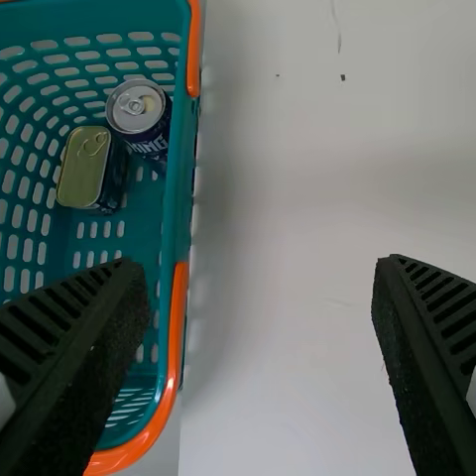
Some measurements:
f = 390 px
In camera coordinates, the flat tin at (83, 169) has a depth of 44.5 cm.
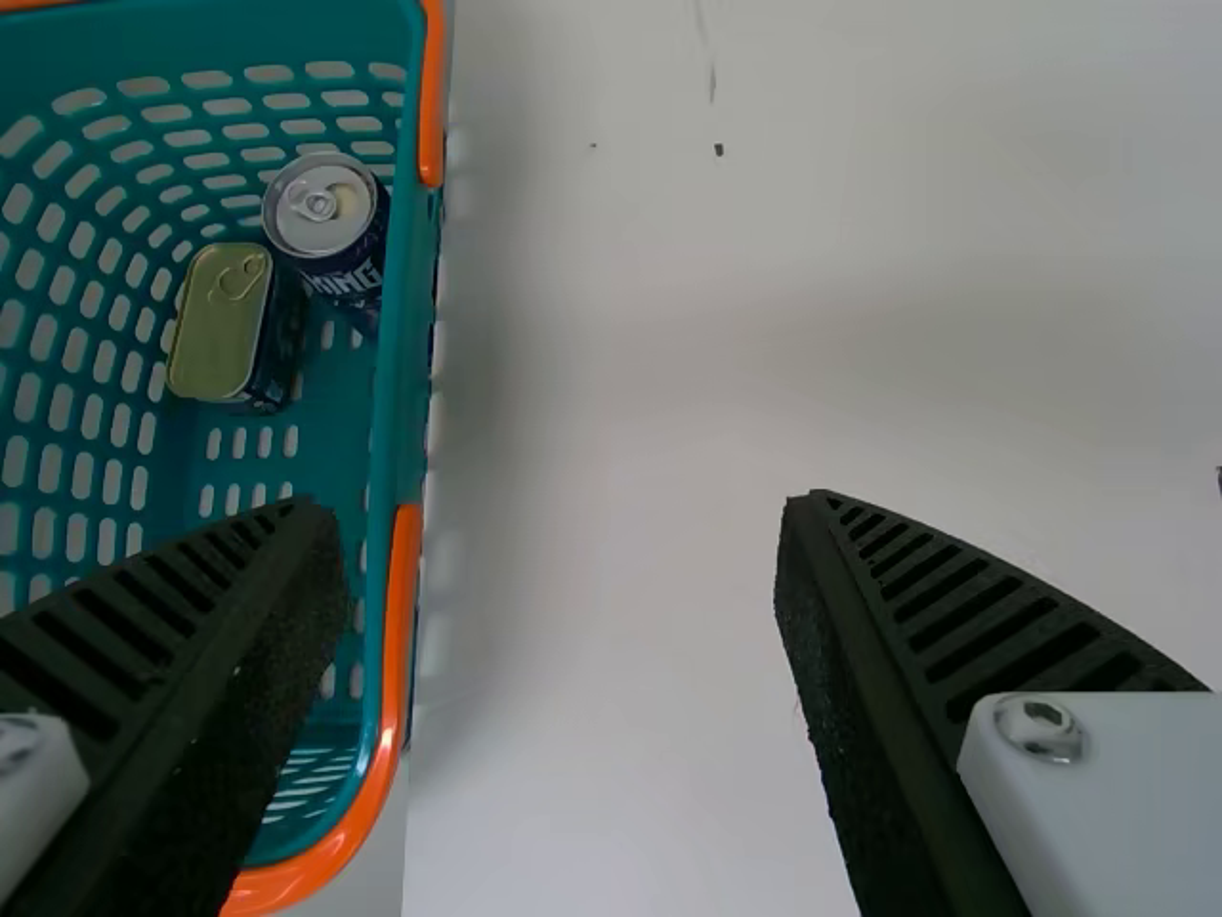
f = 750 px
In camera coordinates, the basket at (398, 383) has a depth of 25.5 cm.
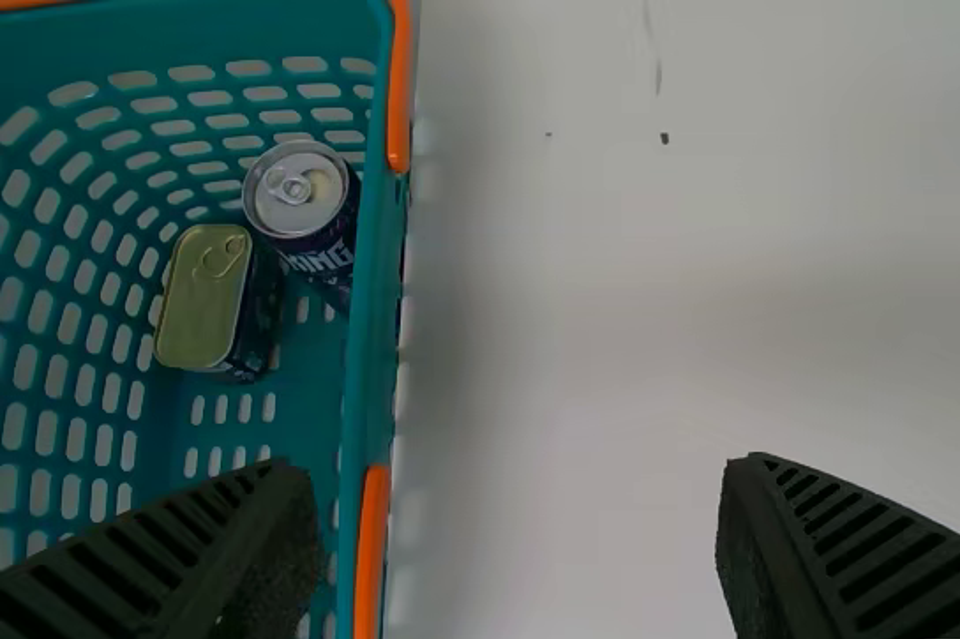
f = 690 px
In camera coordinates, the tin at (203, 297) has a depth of 44.6 cm.
